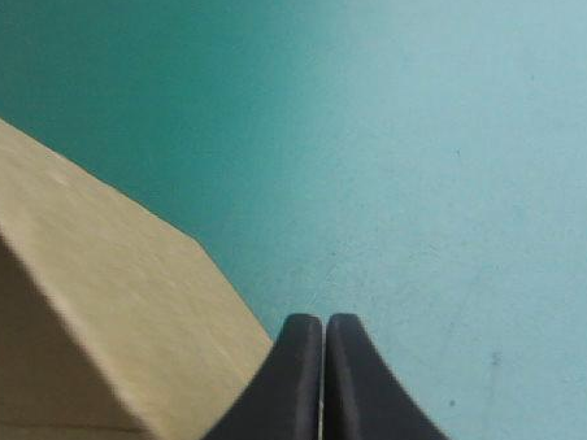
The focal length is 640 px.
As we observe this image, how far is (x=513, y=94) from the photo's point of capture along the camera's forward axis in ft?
1.538

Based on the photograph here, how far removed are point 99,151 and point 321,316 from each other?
205 millimetres

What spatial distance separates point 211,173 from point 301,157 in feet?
0.216

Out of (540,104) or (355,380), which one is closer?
(355,380)

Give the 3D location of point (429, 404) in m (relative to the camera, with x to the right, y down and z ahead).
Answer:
(0.080, 0.108, 0.381)

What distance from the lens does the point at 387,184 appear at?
0.444 metres

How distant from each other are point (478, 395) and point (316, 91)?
0.243 meters

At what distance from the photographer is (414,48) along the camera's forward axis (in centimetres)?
49.3

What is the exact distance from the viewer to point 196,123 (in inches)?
18.80

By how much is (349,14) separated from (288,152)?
5.41 inches

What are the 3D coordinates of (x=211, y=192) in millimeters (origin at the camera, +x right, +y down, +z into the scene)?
(-58, -19, 452)

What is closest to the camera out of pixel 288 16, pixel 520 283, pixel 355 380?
pixel 355 380

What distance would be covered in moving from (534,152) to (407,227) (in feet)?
0.356

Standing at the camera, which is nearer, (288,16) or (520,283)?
(520,283)

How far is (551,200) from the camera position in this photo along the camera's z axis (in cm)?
43.1

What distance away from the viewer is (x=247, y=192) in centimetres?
45.0

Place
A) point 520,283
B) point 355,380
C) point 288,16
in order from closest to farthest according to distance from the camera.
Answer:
point 355,380, point 520,283, point 288,16

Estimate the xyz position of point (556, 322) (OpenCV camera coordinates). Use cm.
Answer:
(16.2, 6.3, 39.5)

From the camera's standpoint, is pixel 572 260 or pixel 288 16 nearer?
pixel 572 260

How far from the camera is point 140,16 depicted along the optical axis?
20.72 inches

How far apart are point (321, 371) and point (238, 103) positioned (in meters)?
0.400

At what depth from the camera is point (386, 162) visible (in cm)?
45.2

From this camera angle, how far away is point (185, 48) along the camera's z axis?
1.671 feet
